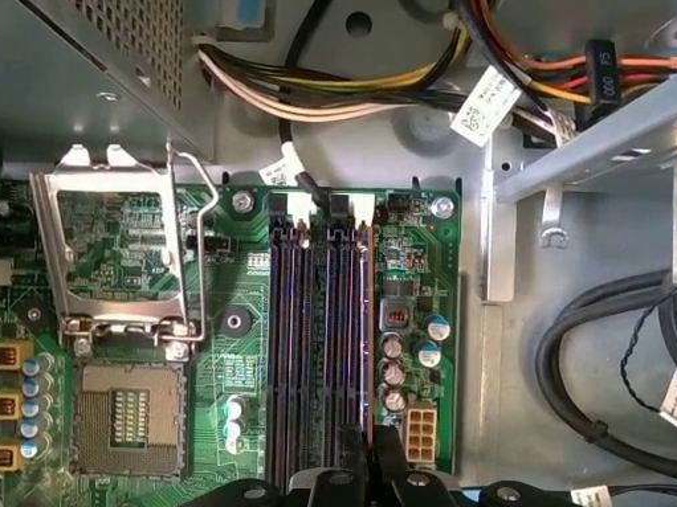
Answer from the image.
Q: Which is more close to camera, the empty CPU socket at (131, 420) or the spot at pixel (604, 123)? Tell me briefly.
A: Looks like the spot at pixel (604, 123).
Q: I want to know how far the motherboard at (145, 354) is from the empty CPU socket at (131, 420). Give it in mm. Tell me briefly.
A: Approximately 25 millimetres.
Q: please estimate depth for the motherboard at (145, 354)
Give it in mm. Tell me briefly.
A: Close to 187 millimetres.
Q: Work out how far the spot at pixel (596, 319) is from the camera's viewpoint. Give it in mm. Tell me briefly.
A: It's about 203 millimetres away.
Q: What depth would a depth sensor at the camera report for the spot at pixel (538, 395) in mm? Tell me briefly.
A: Looks like 201 millimetres.
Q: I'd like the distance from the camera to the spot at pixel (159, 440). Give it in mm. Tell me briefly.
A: Looks like 186 millimetres.
